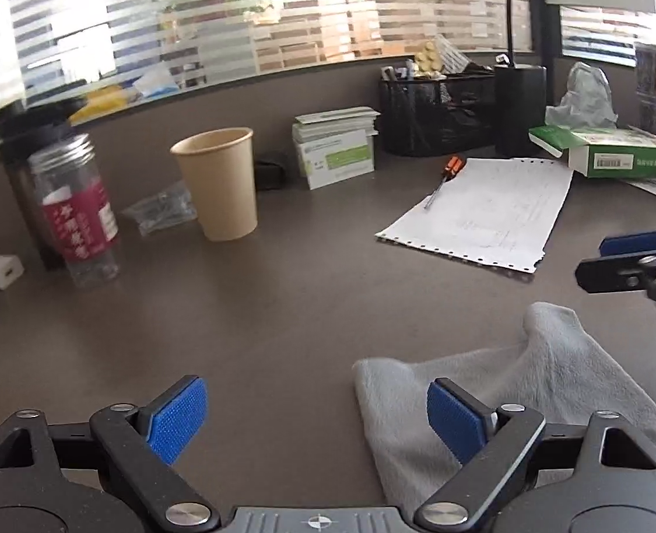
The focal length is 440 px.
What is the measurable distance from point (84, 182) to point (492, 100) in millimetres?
520

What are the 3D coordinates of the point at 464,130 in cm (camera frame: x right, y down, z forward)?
(18.6, -18.6, 55.7)

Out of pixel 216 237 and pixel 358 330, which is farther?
pixel 216 237

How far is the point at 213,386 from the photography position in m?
0.238

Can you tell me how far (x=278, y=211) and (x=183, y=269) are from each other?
12.5cm

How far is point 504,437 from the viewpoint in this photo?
0.082 meters

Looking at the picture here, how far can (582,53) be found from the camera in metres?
0.641

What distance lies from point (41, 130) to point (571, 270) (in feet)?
1.564

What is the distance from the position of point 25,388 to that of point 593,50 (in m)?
0.926

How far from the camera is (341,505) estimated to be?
0.166m

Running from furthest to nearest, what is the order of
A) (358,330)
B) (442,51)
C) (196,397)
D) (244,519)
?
(442,51), (358,330), (196,397), (244,519)

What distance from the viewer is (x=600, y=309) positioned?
0.831ft

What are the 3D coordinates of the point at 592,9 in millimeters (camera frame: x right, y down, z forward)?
(475, -466, 576)

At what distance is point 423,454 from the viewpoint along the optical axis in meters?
0.184

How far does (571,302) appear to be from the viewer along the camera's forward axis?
10.44 inches

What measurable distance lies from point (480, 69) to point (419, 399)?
57.9 cm

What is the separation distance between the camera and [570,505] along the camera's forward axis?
2.19 inches

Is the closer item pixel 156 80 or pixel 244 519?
pixel 244 519

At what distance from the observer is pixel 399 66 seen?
58.5cm

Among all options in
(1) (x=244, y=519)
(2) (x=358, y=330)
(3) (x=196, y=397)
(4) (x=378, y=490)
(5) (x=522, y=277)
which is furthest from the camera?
(5) (x=522, y=277)

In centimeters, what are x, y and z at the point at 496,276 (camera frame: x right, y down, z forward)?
(12.3, 0.6, 30.2)

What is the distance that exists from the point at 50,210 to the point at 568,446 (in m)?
0.389

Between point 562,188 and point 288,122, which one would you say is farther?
point 288,122
